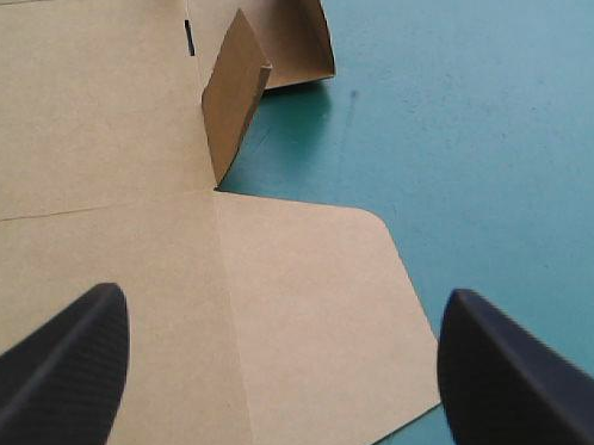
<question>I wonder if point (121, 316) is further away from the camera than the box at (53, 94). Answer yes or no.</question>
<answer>no</answer>
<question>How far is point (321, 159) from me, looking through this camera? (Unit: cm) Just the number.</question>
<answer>39.3</answer>
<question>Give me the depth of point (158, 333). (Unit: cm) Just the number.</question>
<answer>30.0</answer>
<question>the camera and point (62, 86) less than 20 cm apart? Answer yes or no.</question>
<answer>no</answer>
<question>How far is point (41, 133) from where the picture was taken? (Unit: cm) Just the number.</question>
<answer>39.5</answer>
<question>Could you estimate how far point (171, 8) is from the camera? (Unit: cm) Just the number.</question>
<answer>51.4</answer>
